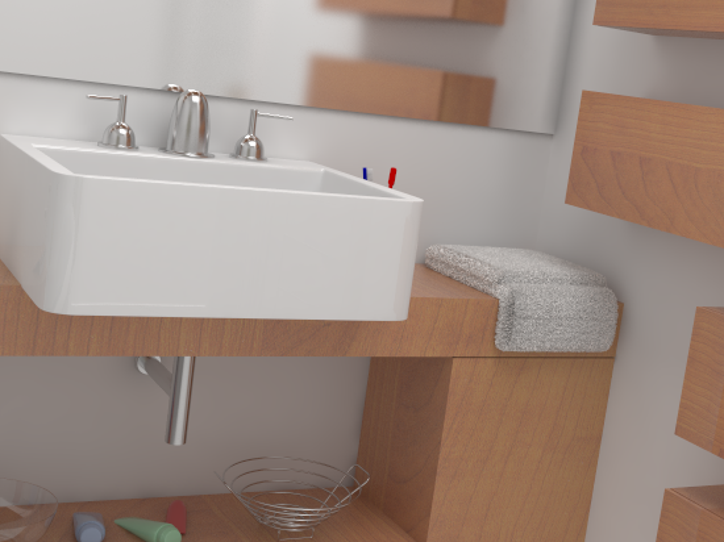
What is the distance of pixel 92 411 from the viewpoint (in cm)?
245

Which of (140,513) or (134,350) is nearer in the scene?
(134,350)

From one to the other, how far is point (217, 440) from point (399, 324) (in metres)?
0.55

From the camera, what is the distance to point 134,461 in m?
2.52

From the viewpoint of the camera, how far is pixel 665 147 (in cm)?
221

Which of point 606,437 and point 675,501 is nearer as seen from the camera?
point 675,501

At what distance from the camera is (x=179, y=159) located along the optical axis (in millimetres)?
2273

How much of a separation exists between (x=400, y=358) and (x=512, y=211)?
1.60ft

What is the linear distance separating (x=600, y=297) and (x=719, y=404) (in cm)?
48

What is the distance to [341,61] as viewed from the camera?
2.52 m

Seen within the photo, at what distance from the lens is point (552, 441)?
255 cm

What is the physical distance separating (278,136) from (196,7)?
32cm

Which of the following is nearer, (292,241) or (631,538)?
(292,241)

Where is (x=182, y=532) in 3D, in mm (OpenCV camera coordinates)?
(-360, 524, 2382)

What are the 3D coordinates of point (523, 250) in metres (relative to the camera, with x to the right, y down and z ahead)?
(0.38, -0.05, 2.73)

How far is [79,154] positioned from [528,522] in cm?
124

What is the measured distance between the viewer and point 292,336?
222 cm

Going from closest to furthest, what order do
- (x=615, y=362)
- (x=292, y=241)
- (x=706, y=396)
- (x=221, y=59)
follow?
(x=292, y=241) → (x=706, y=396) → (x=221, y=59) → (x=615, y=362)

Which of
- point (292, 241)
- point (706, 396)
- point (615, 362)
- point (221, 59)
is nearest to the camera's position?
point (292, 241)

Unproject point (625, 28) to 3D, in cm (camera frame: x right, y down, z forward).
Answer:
(54, -50, 238)

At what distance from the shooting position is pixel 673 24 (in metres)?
2.20

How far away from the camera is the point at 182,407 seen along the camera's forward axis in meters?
2.26

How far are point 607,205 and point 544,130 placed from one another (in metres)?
0.48
